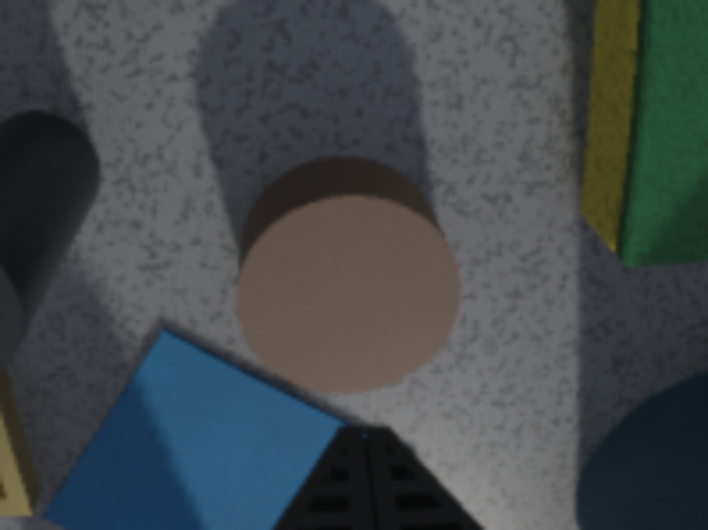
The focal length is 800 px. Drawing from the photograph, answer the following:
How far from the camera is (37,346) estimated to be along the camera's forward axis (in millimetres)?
209

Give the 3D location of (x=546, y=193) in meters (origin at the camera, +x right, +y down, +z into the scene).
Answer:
(0.050, -0.018, 0.202)

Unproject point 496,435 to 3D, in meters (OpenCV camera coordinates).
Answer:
(0.044, 0.052, 0.237)

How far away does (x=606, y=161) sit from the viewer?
182 millimetres

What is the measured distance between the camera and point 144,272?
20.2 cm

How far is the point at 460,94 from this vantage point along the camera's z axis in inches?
7.41

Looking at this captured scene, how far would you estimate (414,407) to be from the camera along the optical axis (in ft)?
0.75

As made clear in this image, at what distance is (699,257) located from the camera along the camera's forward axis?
17.9 cm

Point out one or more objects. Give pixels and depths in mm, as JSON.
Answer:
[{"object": "tile", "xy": [193, 464], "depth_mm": 229}, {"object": "cylinder", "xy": [346, 275], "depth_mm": 178}]

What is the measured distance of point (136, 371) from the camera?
21.2cm

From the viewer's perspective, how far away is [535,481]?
0.812 ft
